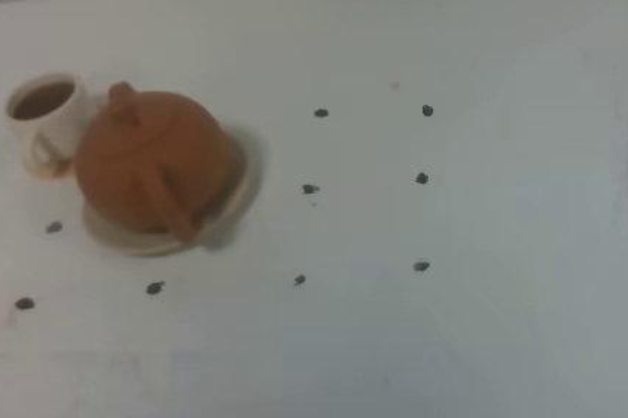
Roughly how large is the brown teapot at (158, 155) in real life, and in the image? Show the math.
Actual size ≈ 8.4 cm
Opposite edges: (123, 226), (187, 99)
Size in pixels = √((187 - 123)² + (226 - 99)²) = 142 px
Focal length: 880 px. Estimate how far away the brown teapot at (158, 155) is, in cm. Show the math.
Depth = focal length · actual size / size in pixels = 880 · 8.4 / 142 = 52.1 cm
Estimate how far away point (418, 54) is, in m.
0.614
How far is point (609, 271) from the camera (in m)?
0.468
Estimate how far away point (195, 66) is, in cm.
64.5
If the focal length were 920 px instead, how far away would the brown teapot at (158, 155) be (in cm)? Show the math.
Depth = focal length · actual size / size in pixels = 920 · 8.4 / 142 = 54.4 cm
